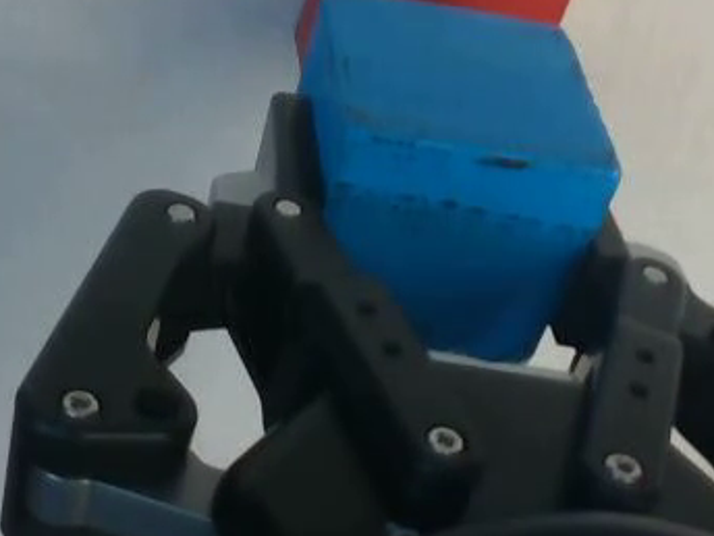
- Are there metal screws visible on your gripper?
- Yes, several metal screws are visible on my gripper.
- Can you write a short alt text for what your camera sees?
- A black robotic gripper holds a blue block, with a red object partly visible behind it.
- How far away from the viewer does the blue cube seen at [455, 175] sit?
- about 19.4 centimeters
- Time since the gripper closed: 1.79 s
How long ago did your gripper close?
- 1.79 s ago
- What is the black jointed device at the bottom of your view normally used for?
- It is a gripper, normally used for grasping and holding objects.
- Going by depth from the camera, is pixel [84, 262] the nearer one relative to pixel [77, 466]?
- no
